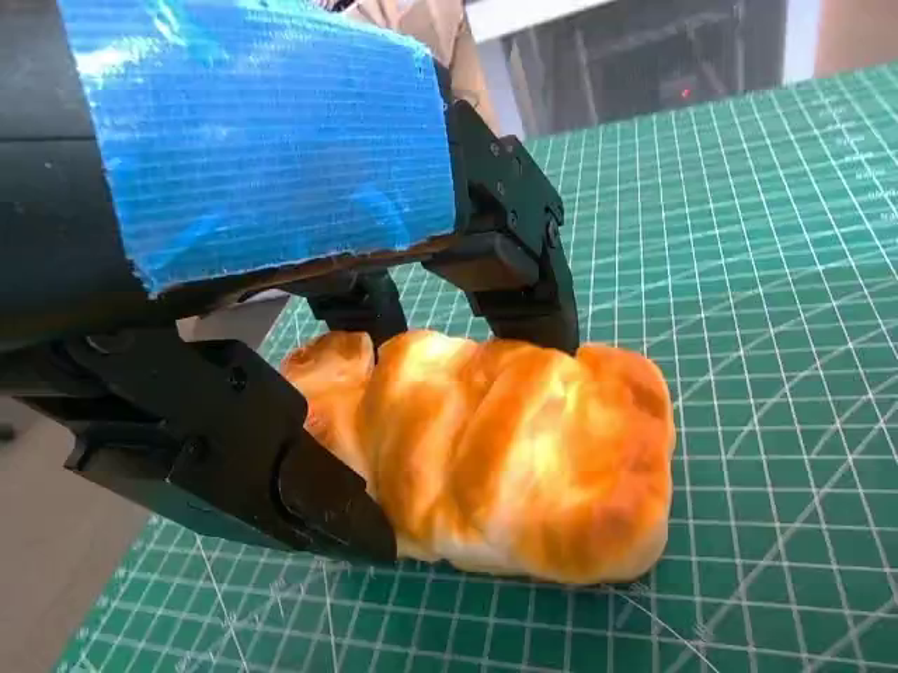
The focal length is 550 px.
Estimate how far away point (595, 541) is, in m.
0.113
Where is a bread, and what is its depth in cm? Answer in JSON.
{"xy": [510, 456], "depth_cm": 11.9}
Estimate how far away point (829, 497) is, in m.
0.128
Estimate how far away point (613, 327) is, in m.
0.193
